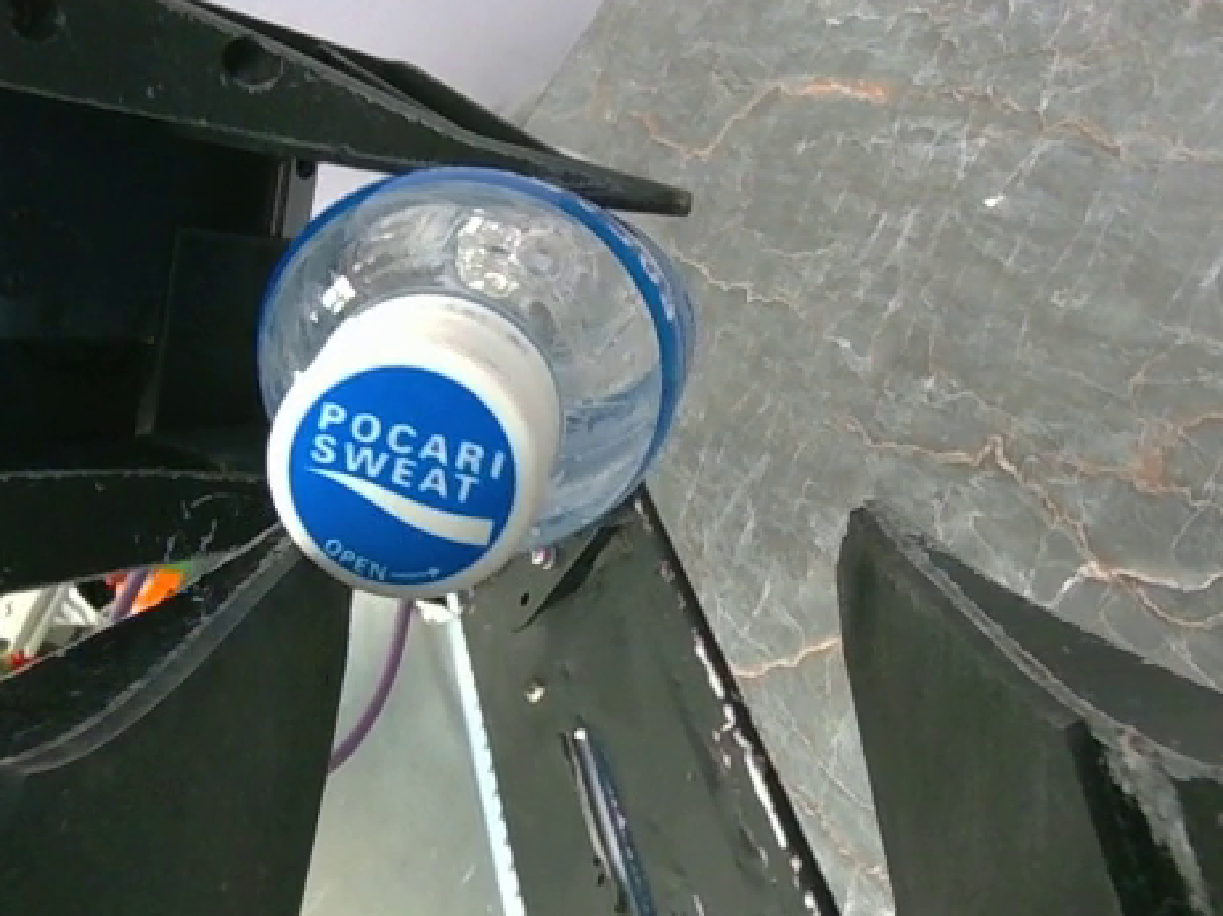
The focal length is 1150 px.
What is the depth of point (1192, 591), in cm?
25.1
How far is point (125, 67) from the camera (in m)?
0.174
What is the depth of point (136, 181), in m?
0.199
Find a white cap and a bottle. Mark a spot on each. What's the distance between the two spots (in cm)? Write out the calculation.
White cap: pixel (414, 427), depth ≈ 12.0 cm
Bottle: pixel (477, 311), depth ≈ 13.3 cm
Gap in the image plane ≈ 1.4 cm
Depth gap = 13.3 − 12.0 = 1.3 cm
Distance = √(gap in the image plane² + depth gap²) = √(1.4² + 1.3²) = 1.9 cm
